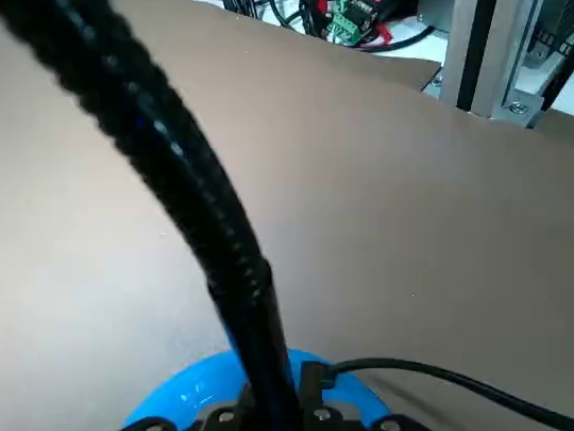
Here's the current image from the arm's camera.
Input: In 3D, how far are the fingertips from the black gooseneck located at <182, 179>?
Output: roughly 0.120 m
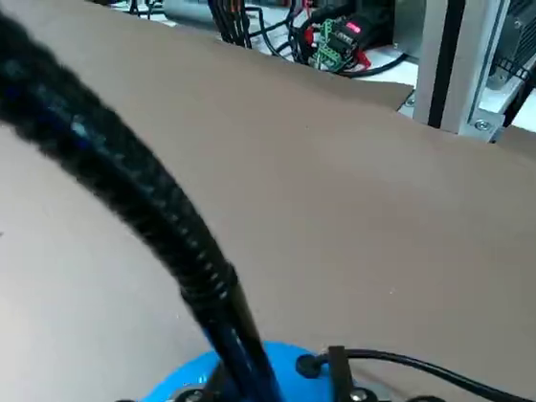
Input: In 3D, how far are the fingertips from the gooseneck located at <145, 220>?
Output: roughly 0.117 m
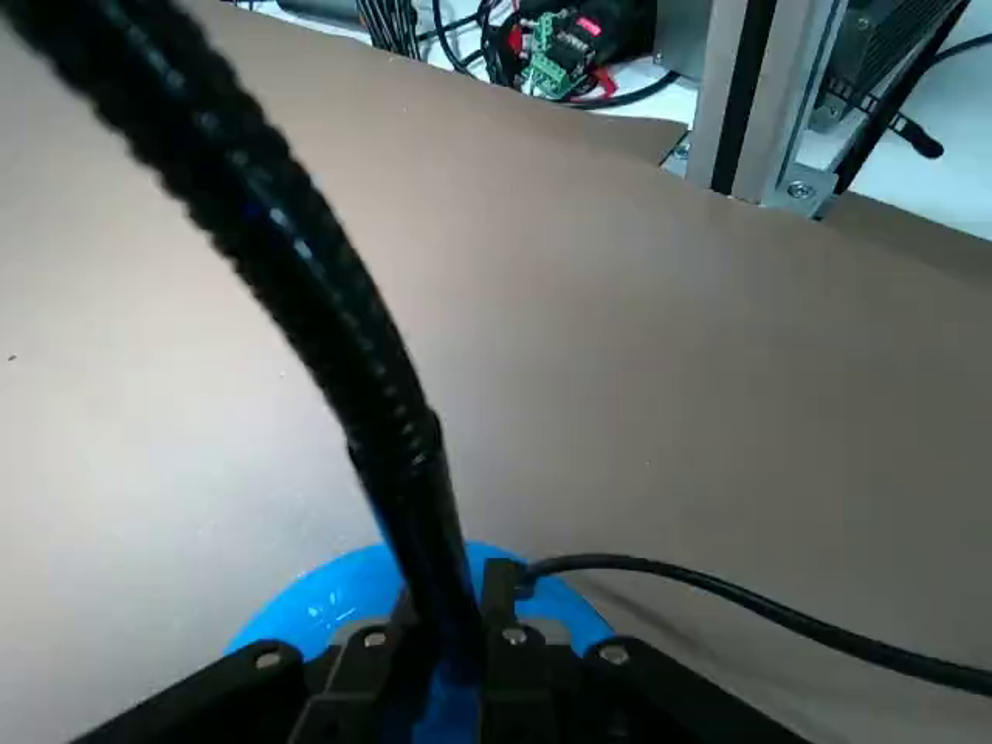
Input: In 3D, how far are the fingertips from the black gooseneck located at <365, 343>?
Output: roughly 0.114 m
